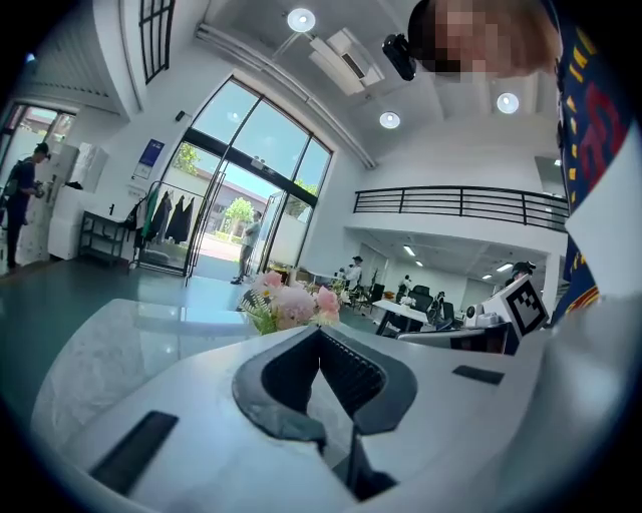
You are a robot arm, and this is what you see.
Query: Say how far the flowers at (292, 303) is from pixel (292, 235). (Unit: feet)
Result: 12.7 feet
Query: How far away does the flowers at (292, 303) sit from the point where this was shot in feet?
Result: 0.8 feet
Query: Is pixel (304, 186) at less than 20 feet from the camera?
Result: Yep
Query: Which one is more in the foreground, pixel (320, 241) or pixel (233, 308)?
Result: Pixel (233, 308)
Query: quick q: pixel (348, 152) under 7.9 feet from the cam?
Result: Nope
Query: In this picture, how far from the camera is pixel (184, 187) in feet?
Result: 7.1 feet
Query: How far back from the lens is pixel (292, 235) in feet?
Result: 13.2 feet
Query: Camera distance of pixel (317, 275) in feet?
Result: 12.4 feet
